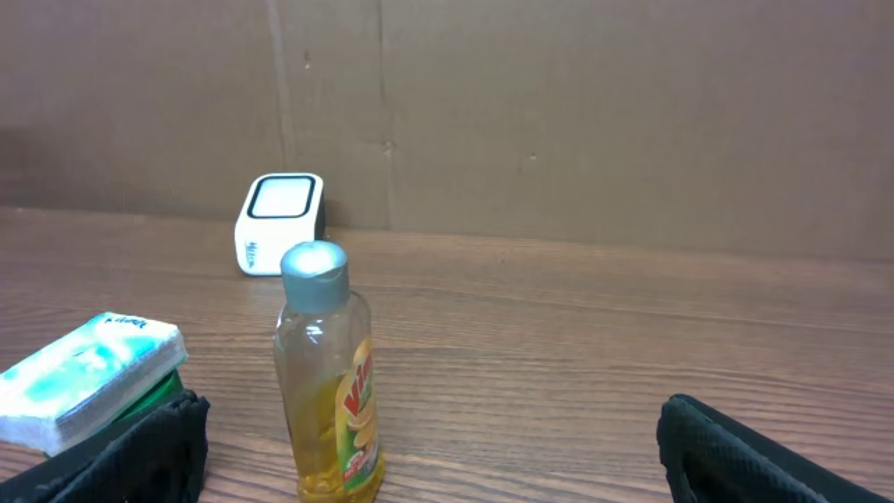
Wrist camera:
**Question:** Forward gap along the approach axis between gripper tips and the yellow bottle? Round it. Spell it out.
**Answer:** eleven centimetres

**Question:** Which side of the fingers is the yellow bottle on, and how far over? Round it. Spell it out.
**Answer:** left: six centimetres

